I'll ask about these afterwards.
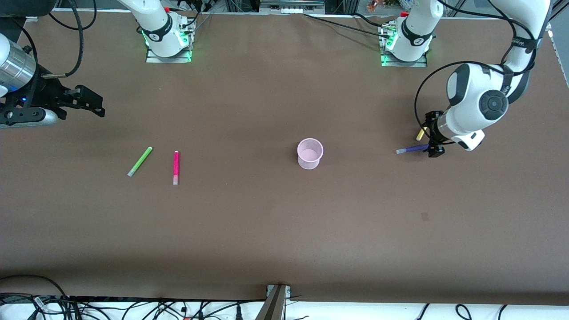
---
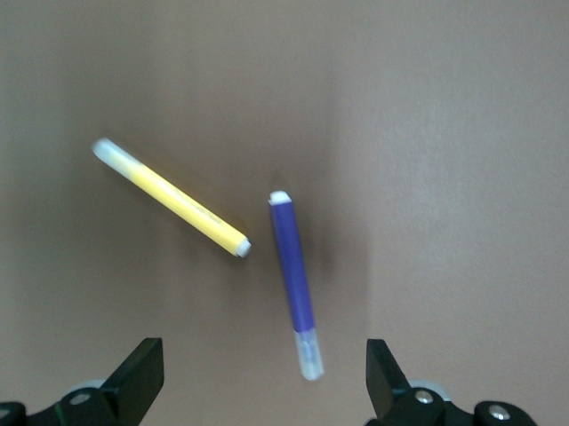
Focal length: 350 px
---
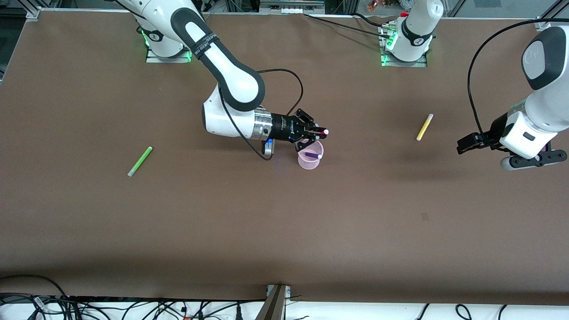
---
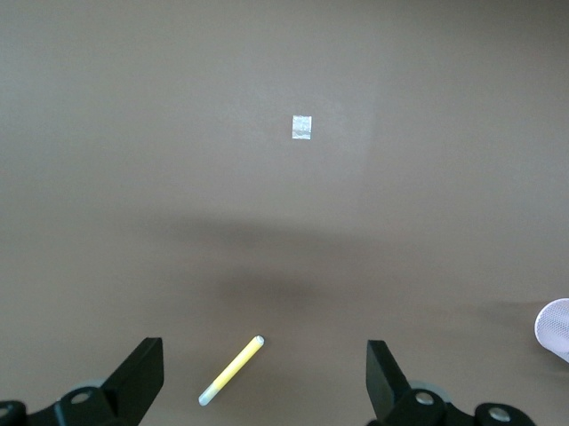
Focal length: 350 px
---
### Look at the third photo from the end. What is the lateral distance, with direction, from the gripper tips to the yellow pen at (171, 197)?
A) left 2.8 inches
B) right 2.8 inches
A

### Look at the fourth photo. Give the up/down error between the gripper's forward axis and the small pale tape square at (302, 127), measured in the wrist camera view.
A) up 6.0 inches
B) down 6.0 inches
A

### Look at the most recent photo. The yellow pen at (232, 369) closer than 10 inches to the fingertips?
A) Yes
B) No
B

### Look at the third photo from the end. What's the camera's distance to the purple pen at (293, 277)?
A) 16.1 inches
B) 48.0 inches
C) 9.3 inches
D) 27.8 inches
C

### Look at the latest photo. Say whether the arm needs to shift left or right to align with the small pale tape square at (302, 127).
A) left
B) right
B

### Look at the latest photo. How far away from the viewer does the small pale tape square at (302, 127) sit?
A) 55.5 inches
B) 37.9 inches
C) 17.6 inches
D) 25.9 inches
C

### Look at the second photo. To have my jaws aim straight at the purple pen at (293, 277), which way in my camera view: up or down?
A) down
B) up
B

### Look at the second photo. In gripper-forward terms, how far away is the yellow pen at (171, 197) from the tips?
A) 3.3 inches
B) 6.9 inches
A

